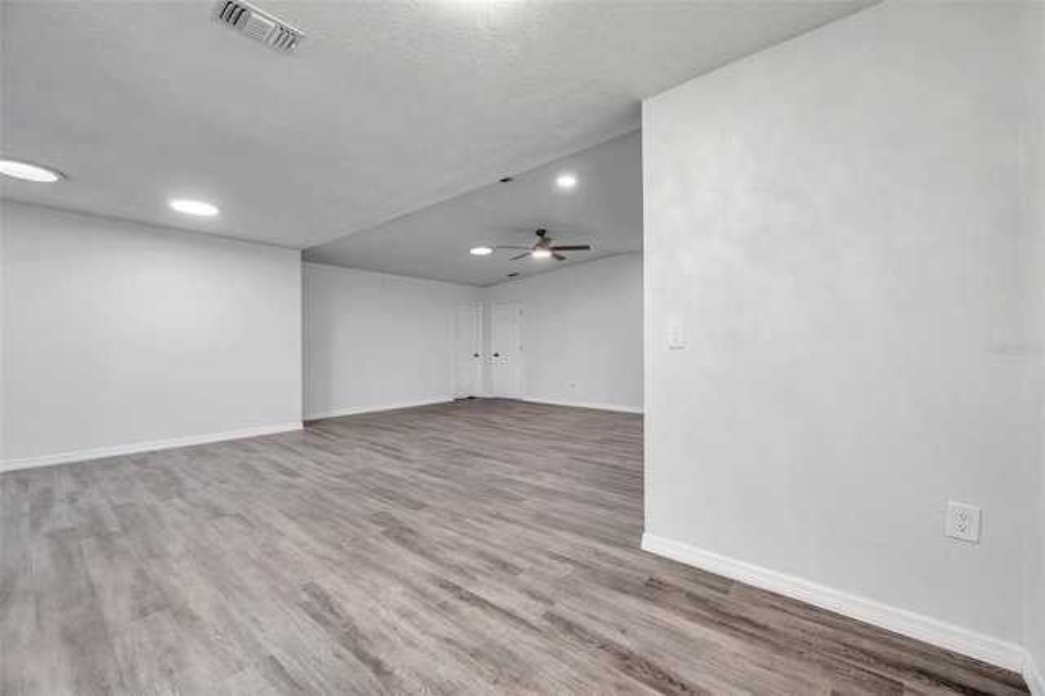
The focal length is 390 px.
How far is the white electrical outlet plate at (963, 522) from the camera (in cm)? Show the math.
Edge pixels: (964, 503), (964, 541)
Physical size: about 13.4 cm
Size in pixels = 541 - 503 = 38 px
Depth = focal length * physical size / size in pixels = 390 * 13.4 / 38 = 137.5 cm
